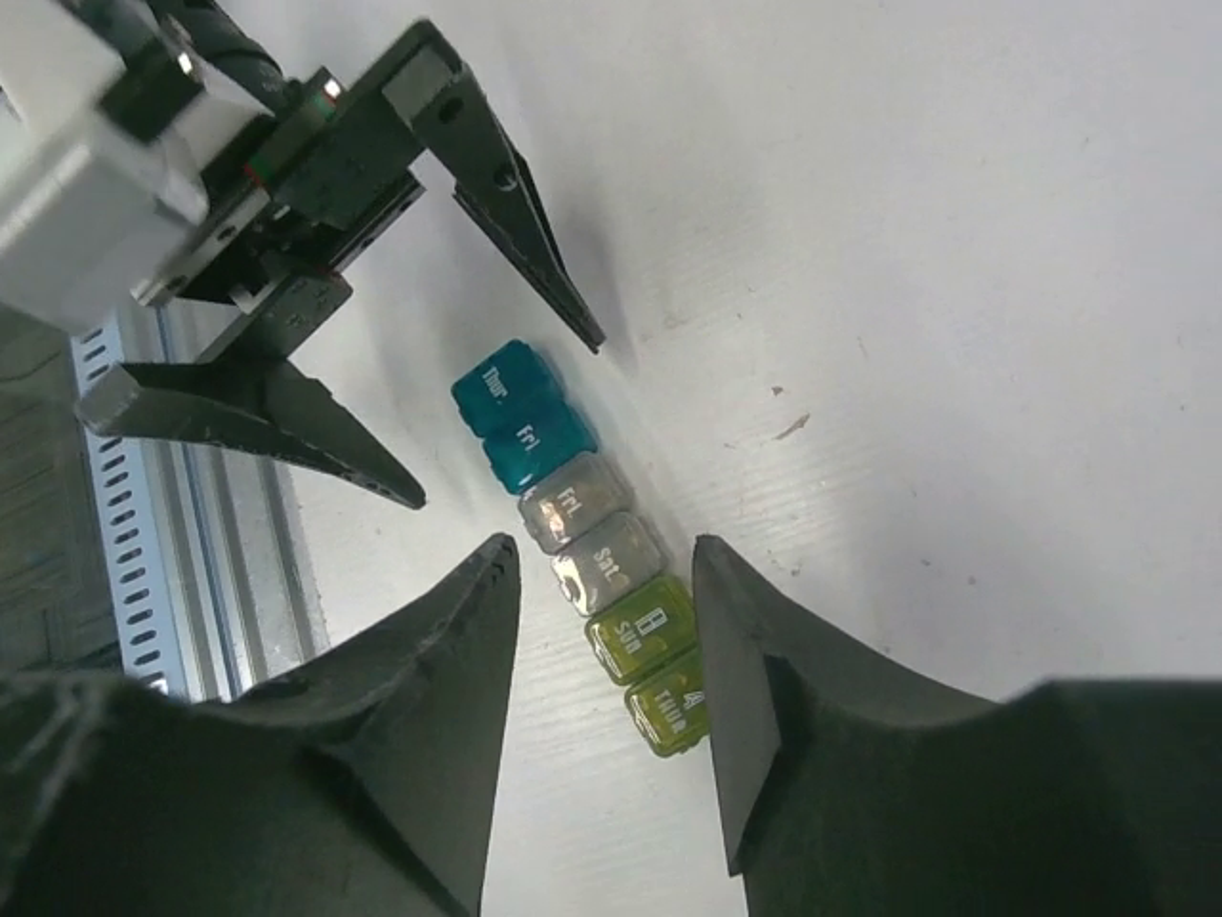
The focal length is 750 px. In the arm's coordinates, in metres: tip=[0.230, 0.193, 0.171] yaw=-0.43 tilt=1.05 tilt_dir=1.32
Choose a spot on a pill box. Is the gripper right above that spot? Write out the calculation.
Pill box: pixel (583, 526)
Where the gripper would land: (726, 561)
Error right in the picture ≈ -0.052 m
Error up in the picture ≈ 0.013 m
Picture right, in the arm's axes = (cos(yaw), sin(yaw)) = (cos(-0.43), sin(-0.43)) = (0.909, -0.417)
Picture up, in the arm's axes = (-sin(yaw), cos(yaw)) = (0.417, 0.909)
Move = error right · picture right + error up · picture up = -0.052 · (0.909, -0.417) + 0.013 · (0.417, 0.909) = (-0.042, 0.034) m
Goal = tip + move = (0.230, 0.193) + (-0.042, 0.034) = (0.188, 0.227) m
Length of the move = √((-0.042)² + 0.034²) = 0.054 m
Lined up (within 0.02 m)? 0.054 ≥ 0.02, so no
